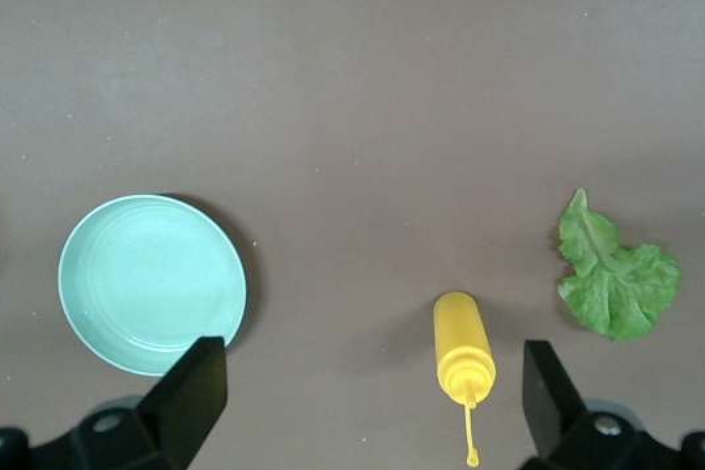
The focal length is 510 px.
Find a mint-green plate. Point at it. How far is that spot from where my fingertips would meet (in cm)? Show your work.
Where the fingertips would meet: at (379, 351), depth ≈ 16.4 cm
Mint-green plate: at (152, 279), depth ≈ 54.4 cm
Ahead = object depth − fingertip depth = 54.4 − 16.4 = 38.0 cm
Right of the fingertips ≈ -27.1 cm
Down from the fingertips ≈ 6.2 cm
Distance = √(ahead² + right² + down²) = √(38.0² + (-27.1)² + 6.2²) = 47.1 cm
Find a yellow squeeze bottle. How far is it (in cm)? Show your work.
Location: (463, 351)
Opposite edges: (441, 385), (495, 370)
Apparent size = √((495 − 441)² + (385 − 370)²) = 56 px
Physical size ≈ 4.6 cm
Depth = focal length × physical size ÷ apparent size = 510 × 4.6 ÷ 56 = 41.9 cm
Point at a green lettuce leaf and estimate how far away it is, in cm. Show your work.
Location: (620, 288)
Opposite edges: (561, 241), (660, 314)
Apparent size = √((660 − 561)² + (314 − 241)²) = 123 px
Physical size ≈ 13.6 cm
Depth = focal length × physical size ÷ apparent size = 510 × 13.6 ÷ 123 = 56.4 cm
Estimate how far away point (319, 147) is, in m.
0.529
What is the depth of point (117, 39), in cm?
51.8
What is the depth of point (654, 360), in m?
0.554
